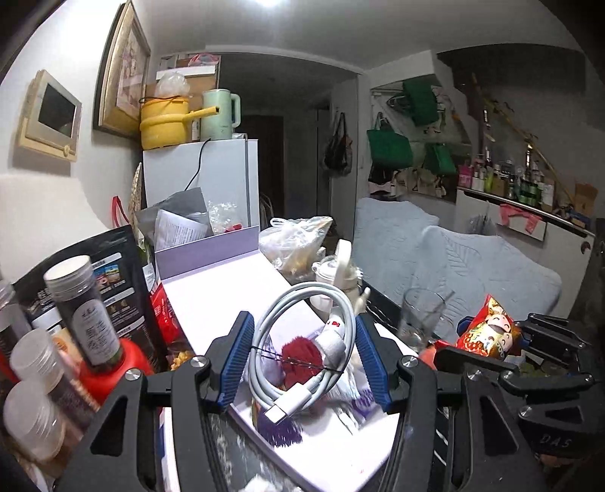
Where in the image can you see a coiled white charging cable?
(302, 332)

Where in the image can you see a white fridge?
(212, 178)

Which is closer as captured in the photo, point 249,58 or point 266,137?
point 249,58

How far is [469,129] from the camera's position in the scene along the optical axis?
1.319m

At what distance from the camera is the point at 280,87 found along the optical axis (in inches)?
86.29

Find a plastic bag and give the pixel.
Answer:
[295, 242]

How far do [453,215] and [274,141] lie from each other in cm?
295.2

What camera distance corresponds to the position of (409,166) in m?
1.821

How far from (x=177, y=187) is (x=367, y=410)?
976mm

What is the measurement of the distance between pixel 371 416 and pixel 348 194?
2.141 metres

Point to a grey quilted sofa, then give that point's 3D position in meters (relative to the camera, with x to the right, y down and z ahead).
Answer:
[472, 265], at (0.454, 0.024, 0.494)

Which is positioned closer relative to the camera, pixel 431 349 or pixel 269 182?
pixel 431 349

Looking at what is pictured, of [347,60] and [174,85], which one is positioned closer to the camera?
[174,85]

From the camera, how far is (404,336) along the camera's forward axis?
1.310 ft

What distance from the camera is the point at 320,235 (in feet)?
1.754

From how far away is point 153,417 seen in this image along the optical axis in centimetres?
5.5

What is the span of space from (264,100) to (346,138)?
1.611m

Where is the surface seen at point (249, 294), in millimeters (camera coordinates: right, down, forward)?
(-94, 70, 408)

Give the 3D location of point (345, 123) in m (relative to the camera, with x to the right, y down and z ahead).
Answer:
(0.439, -1.335, 2.051)

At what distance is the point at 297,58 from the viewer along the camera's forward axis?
1330 millimetres

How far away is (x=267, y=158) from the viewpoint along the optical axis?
11.728ft
